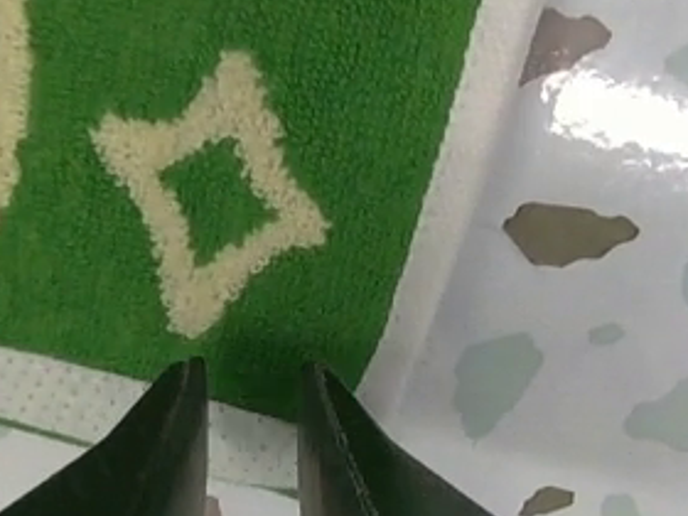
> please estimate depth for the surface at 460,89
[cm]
approximately 13.6 centimetres
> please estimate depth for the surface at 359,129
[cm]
approximately 13.9 centimetres
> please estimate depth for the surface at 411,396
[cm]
approximately 16.8 centimetres
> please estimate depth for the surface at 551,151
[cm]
approximately 14.5 centimetres
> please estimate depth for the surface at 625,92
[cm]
approximately 14.0 centimetres
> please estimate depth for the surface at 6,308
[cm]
approximately 15.9 centimetres
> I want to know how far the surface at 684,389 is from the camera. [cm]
approximately 16.2 centimetres
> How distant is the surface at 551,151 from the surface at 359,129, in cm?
approximately 2.9 centimetres
